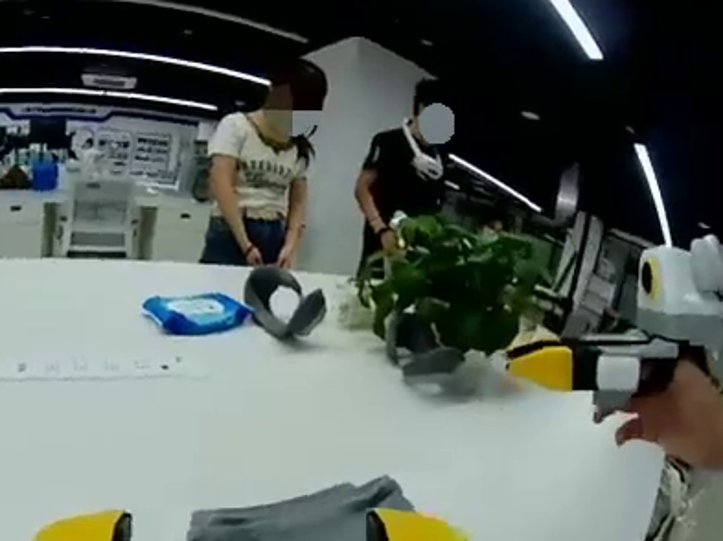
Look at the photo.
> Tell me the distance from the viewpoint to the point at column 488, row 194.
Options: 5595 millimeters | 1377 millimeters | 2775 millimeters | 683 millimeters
5595 millimeters
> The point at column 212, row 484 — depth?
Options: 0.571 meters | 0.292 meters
0.292 meters
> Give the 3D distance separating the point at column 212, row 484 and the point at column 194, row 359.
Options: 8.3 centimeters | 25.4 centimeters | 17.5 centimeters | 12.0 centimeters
25.4 centimeters
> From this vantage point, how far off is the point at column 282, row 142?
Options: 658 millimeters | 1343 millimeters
1343 millimeters
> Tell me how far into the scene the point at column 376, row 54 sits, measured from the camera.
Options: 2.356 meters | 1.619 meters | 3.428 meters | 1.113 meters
3.428 meters
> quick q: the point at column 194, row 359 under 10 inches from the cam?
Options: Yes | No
No
